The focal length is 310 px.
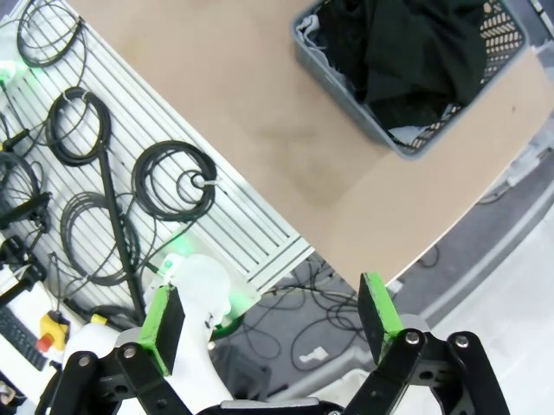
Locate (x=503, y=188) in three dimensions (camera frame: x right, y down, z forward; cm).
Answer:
(118.8, -15.4, 135.8)

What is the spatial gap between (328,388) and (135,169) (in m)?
1.55

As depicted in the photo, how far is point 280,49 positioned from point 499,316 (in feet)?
4.89

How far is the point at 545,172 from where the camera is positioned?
132.7cm

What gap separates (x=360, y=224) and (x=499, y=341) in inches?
46.51

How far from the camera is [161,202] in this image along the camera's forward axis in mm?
640

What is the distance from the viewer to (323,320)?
156.6 centimetres

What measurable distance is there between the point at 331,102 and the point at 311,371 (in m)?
1.62

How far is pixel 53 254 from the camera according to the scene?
24.96 inches

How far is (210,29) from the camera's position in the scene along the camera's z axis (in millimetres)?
422

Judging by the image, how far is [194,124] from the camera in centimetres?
46.3

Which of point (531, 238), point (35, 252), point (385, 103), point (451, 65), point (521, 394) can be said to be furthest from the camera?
point (531, 238)

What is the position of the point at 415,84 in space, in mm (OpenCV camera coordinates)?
(149, -143, 296)

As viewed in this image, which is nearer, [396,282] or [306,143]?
[306,143]

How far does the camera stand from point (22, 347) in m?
0.67

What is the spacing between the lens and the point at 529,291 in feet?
3.71

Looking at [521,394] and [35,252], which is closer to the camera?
[35,252]

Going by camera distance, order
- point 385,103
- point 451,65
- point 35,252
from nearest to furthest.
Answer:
point 451,65, point 385,103, point 35,252

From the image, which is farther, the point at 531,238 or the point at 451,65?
the point at 531,238

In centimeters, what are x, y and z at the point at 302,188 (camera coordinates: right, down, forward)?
(3.9, -4.5, 48.9)

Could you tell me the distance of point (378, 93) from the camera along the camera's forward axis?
0.31 m

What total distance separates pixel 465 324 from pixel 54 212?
5.706ft

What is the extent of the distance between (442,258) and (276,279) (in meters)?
1.15
